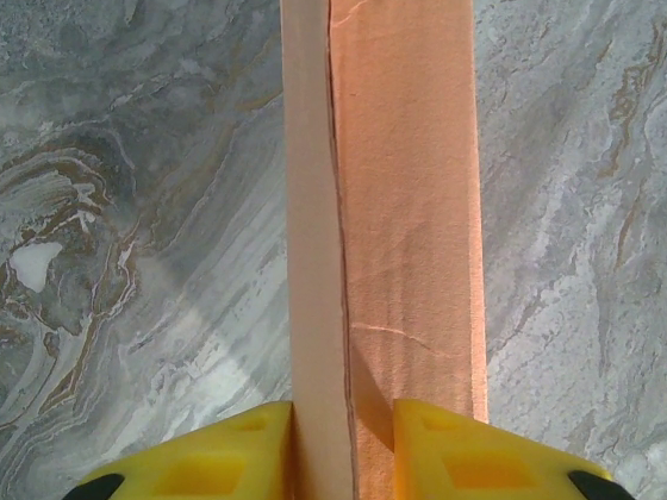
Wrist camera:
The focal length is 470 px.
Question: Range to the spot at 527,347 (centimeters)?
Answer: Around 19.6 centimeters.

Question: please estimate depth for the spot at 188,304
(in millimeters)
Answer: The depth is 193 millimeters.

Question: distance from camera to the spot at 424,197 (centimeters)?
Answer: Roughly 9.3 centimeters.

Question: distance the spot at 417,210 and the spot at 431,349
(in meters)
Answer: It comes to 0.027 meters.

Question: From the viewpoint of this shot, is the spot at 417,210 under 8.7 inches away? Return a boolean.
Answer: true

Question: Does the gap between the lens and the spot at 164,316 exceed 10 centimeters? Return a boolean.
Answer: true

